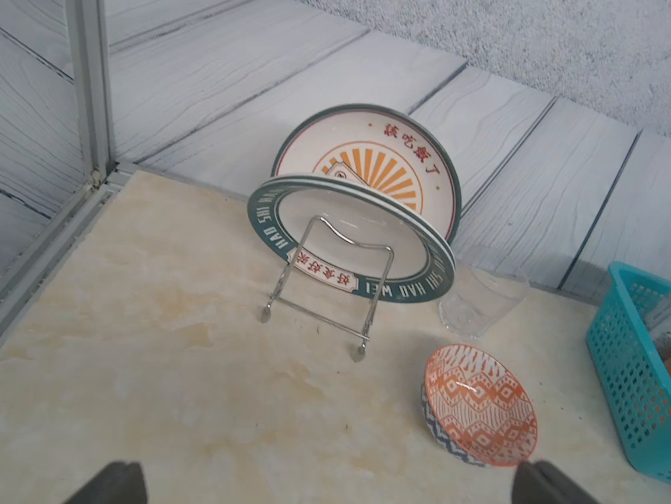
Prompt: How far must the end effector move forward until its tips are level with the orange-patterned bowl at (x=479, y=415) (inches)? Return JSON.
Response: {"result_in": 9.1}

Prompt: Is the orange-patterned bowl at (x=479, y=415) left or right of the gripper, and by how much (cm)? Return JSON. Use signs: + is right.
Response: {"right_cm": 17.0}

